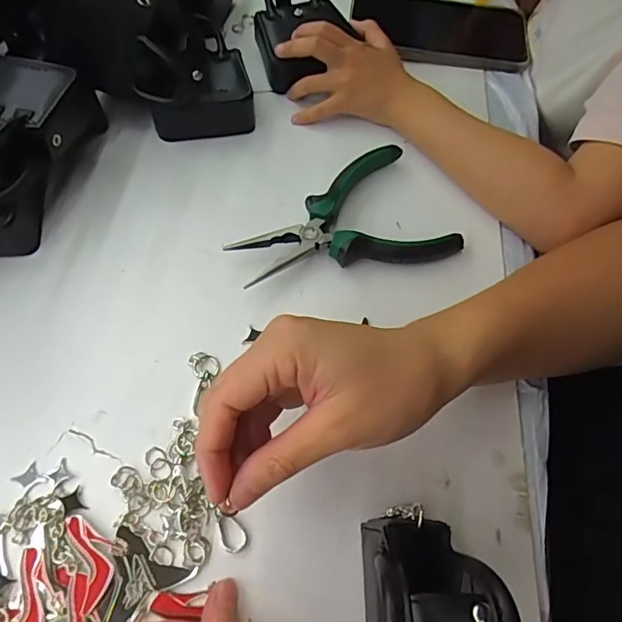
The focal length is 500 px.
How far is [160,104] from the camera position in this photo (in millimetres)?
359

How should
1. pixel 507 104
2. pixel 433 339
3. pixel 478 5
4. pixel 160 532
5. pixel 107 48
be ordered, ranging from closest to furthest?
pixel 433 339, pixel 160 532, pixel 107 48, pixel 507 104, pixel 478 5

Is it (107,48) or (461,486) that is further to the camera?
(107,48)

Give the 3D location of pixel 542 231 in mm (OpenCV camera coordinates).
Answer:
(161, -56, 347)

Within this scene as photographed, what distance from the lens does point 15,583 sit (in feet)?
0.818

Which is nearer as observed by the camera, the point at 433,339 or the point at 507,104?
the point at 433,339

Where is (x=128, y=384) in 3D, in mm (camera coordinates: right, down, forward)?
(-111, 45, 302)

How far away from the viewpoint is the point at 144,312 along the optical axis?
12.76 inches

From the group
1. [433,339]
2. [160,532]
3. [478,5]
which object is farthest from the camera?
[478,5]

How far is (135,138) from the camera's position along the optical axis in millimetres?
387

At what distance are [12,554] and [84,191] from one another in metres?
0.238

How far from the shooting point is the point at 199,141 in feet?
1.289

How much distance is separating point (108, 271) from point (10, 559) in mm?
175

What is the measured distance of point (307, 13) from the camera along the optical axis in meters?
0.409

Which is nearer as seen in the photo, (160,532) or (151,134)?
(160,532)

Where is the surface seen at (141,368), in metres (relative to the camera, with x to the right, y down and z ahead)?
(-0.104, 0.035, 0.307)

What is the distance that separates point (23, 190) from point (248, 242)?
0.480 feet

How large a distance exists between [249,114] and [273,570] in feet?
1.023

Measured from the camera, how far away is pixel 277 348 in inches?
8.27

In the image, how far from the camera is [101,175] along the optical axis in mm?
368

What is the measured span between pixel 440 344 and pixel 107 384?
19.7cm

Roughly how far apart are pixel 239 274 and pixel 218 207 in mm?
61

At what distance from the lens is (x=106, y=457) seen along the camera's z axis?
282 mm
